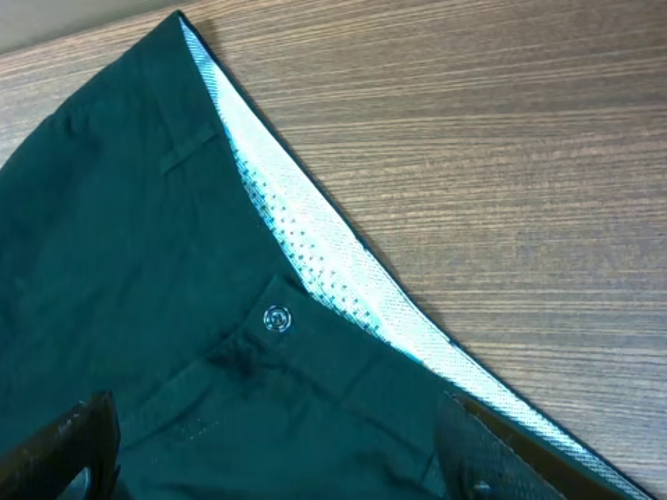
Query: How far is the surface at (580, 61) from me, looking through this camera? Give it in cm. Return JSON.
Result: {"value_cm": 25}
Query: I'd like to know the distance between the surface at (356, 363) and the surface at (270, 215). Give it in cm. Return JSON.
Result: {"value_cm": 10}
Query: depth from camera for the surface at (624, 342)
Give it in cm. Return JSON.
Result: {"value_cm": 23}
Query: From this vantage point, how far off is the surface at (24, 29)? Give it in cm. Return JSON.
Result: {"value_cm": 32}
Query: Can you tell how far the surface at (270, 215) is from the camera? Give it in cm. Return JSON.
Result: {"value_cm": 27}
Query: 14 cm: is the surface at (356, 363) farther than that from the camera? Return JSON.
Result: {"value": true}
